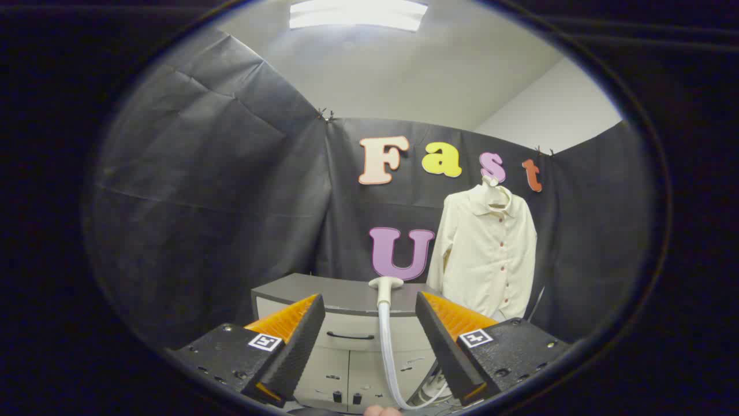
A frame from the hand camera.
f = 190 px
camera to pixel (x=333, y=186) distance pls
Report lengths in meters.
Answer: 0.925 meters.
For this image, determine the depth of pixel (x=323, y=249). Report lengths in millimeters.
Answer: 838 millimeters.
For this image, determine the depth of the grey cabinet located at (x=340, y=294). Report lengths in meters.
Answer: 0.455 meters.
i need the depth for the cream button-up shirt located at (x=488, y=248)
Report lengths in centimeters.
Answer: 55.1 centimeters.
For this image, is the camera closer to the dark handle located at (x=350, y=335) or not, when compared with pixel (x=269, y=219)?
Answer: Yes.
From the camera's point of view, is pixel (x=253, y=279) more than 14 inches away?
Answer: Yes.
